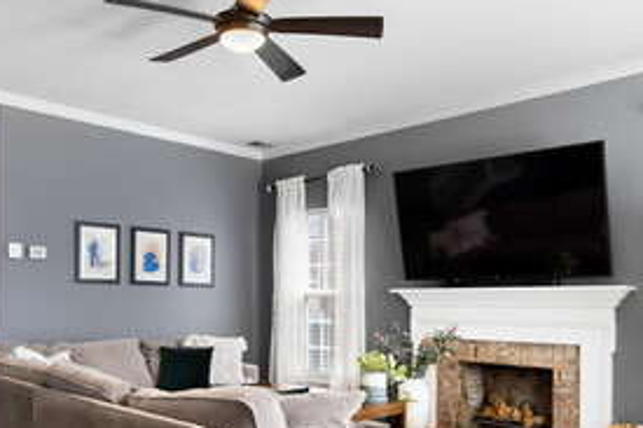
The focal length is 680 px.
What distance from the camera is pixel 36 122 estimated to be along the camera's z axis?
17.5 feet

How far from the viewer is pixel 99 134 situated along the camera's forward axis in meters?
5.77

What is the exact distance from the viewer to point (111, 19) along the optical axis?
390cm

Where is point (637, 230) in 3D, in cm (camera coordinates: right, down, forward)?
(208, 15, 481)

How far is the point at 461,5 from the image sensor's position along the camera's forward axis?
3.96 metres

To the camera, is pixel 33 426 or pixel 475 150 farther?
pixel 475 150

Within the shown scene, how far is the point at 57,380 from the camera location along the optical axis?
289cm

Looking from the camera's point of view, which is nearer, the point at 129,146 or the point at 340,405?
the point at 340,405

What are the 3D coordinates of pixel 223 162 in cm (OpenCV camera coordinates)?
(-101, -49, 685)

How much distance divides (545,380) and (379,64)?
2672mm

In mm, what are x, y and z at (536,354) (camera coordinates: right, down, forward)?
(1570, 1063, 5118)

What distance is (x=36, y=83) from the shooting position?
495cm

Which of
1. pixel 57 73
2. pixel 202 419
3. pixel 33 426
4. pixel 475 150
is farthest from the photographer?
pixel 475 150

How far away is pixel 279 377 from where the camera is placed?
21.4ft

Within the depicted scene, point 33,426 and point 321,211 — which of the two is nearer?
point 33,426

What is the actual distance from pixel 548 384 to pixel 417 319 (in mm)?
1117

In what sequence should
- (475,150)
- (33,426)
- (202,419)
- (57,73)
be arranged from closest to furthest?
(202,419), (33,426), (57,73), (475,150)

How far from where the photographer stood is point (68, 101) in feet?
17.7

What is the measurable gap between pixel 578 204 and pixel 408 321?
171cm

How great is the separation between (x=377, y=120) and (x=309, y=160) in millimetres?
937

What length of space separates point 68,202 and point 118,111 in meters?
0.87

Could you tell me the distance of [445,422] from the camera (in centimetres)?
544

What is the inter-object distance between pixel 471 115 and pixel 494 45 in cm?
119
